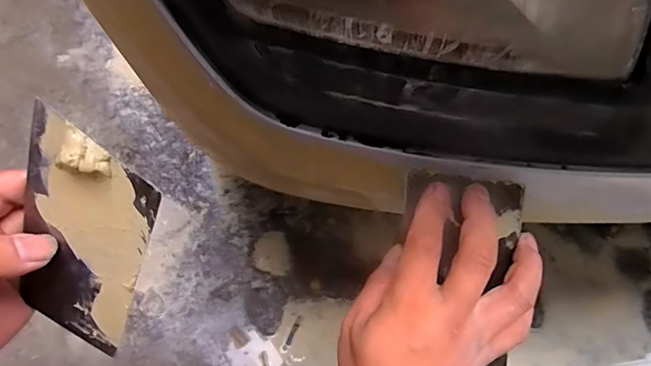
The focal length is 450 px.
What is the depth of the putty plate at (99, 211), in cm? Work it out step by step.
Edges: (36, 98), (114, 355)
True size ≈ 14.6 cm
Size in pixels = √((114 - 36)² + (355 - 98)²) = 269 px
Distance from the camera = focal length × true size / size in pixels = 450 × 14.6 / 269 = 24.4 cm
